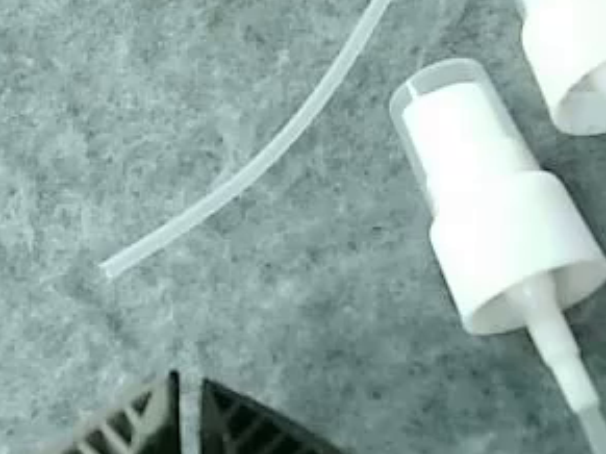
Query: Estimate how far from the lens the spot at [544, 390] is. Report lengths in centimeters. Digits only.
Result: 14.5
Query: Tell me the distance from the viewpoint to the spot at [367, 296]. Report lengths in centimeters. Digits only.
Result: 15.8
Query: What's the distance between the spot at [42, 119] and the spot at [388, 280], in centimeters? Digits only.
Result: 8.0
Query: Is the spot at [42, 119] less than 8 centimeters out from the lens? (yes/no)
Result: No
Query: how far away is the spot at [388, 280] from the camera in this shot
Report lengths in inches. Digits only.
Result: 6.2
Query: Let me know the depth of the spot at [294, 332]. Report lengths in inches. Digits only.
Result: 6.3
